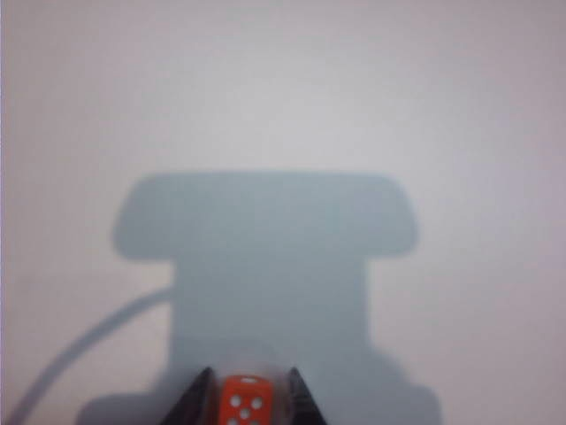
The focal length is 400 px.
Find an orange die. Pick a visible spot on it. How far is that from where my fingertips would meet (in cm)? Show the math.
Where the fingertips would meet: pixel (250, 368), depth ≈ 9.6 cm
Orange die: pixel (246, 398), depth ≈ 9.7 cm
Ahead = object depth - fingertip depth = 9.7 - 9.6 = 0.1 cm
Right of the fingertips ≈ -0.1 cm
Down from the fingertips ≈ 0.8 cm
Total distance = √(ahead² + right² + down²) = √(0.1² + (-0.1)² + 0.8²) = 0.8 cm
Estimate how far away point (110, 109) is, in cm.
11.7
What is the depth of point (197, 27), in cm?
12.3
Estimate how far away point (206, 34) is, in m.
0.123
